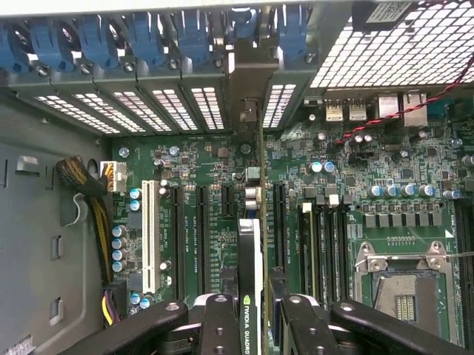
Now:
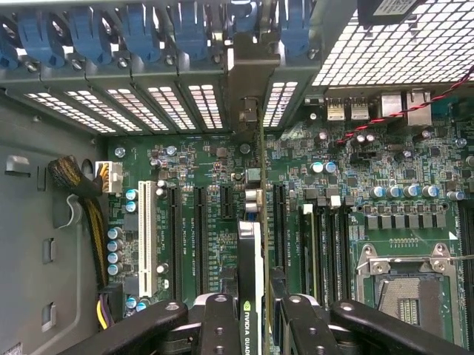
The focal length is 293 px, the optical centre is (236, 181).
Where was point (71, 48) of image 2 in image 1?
[79, 53]
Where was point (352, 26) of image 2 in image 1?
[348, 31]
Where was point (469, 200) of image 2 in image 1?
[464, 199]
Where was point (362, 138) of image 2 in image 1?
[360, 139]
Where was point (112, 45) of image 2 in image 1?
[118, 50]
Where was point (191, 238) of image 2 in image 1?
[193, 236]
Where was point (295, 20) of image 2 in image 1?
[293, 26]
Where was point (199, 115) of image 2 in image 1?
[201, 116]
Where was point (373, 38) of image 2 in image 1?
[369, 42]
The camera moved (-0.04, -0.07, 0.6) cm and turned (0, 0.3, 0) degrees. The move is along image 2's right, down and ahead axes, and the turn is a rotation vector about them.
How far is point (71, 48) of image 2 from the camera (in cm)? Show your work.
Same point in image 1: (79, 53)
Lens distortion: small
Without the rotation = (79, 53) rotated by (0, -0.3, 0) degrees = (77, 53)
Shift in x = 77 − 71 = 6 px, too small to triangulate
Depth by eye ≈ 12.4 cm
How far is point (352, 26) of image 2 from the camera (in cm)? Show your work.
Same point in image 1: (348, 31)
Lens distortion: small
Without the rotation = (348, 31) rotated by (0, -0.3, 0) degrees = (346, 31)
Shift in x = 346 − 352 = -6 px, too small to triangulate
Depth by eye ≈ 13.1 cm
